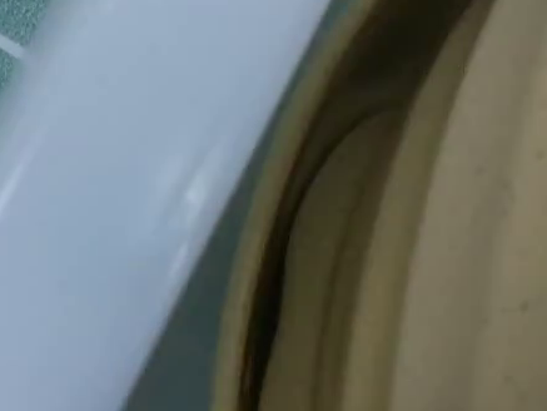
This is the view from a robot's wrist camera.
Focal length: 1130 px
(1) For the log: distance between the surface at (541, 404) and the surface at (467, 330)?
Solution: 13 mm
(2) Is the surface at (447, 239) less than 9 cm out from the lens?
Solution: no
